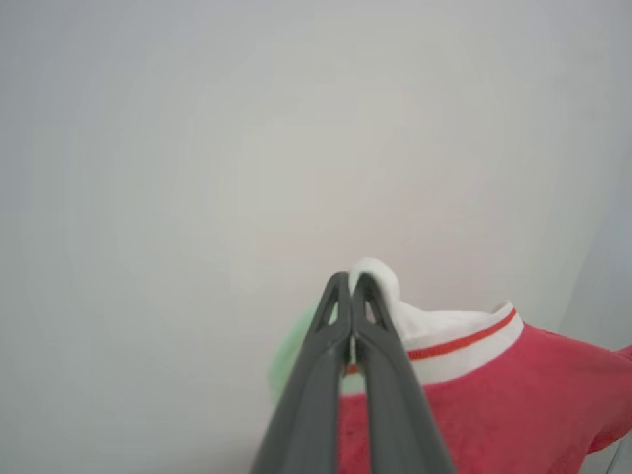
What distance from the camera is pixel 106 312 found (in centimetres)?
27.7

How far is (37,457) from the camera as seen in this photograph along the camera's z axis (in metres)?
0.27

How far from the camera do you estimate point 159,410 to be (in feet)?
0.94

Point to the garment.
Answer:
[494, 408]

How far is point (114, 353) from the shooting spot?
0.28 meters

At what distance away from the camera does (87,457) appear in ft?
0.90

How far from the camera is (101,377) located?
0.28m
